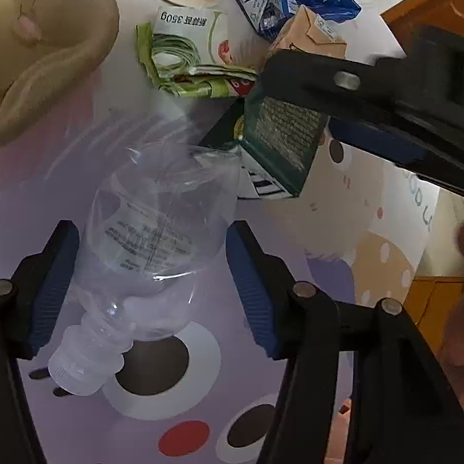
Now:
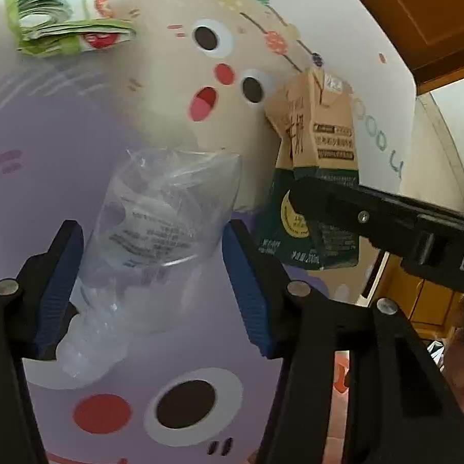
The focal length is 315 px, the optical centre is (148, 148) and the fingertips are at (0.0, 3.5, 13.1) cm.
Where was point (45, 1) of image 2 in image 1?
[177, 42]
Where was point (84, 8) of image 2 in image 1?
[211, 56]
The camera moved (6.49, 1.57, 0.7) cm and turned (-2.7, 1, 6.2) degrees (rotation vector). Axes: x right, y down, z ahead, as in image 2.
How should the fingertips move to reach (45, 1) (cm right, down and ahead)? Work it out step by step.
Match in image 1: (177, 42)
Lens distortion: too large to triangulate
Depth: about 15.6 cm
Right of the camera: about -5.8 cm
Down from the camera: about -8.2 cm
Offset = (right, down, depth) - fingertips = (-5.8, -8.2, 15.6) - (0.0, 3.5, 13.1) = (-5.8, -11.7, 2.5) cm
Would closing now pinch that exact spot? no
